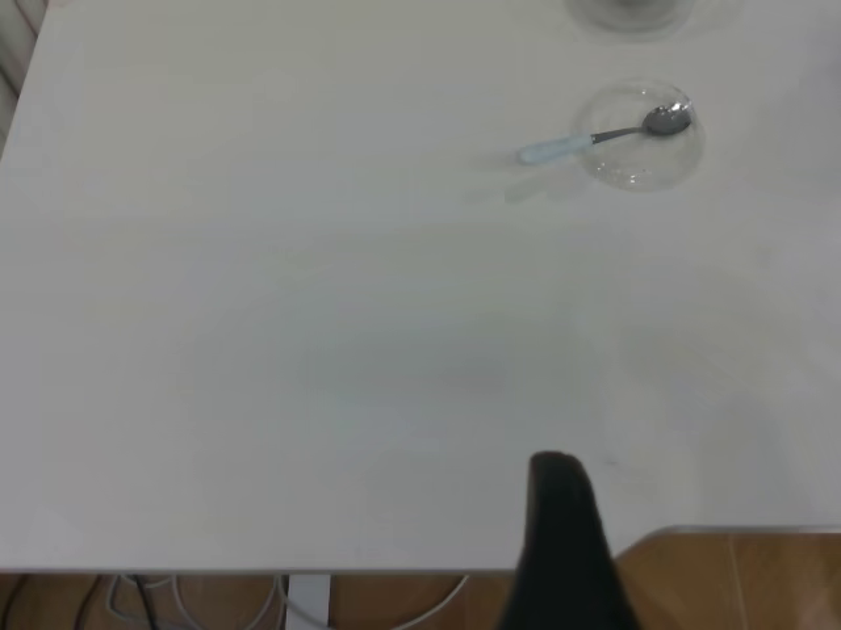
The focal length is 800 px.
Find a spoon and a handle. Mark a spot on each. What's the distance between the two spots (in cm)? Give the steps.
Spoon: pixel (664, 121), depth ≈ 56.9 cm
Handle: pixel (544, 151), depth ≈ 56.6 cm
Gap in the image plane ≈ 8.7 cm
Depth gap = 56.9 − 56.6 = 0.3 cm
Straight-line distance = √(gap in the image plane² + depth gap²) = √(8.7² + 0.3²) = 8.7 cm
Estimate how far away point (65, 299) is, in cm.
53.0
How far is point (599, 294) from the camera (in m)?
0.52
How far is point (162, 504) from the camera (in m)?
0.47
